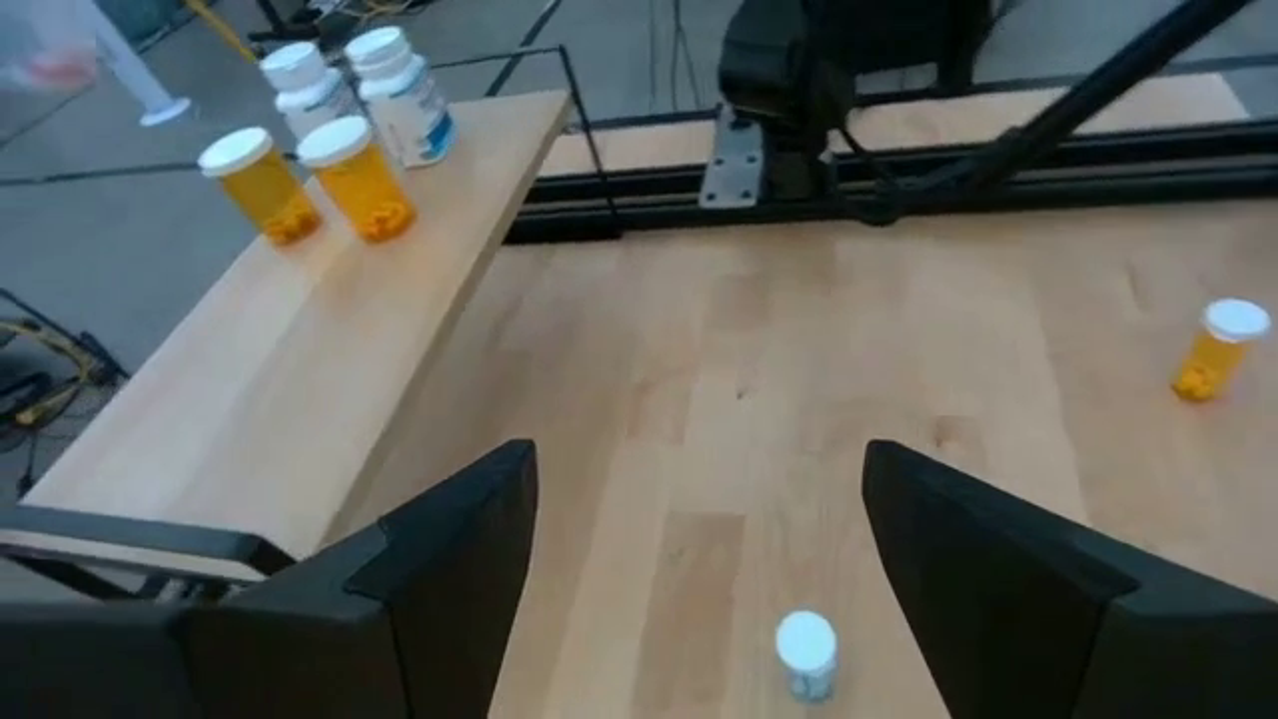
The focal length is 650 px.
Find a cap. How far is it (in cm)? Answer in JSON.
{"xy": [236, 150], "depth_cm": 39.9}
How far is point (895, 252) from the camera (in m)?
0.510
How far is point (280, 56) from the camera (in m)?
0.453
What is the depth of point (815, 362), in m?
0.459
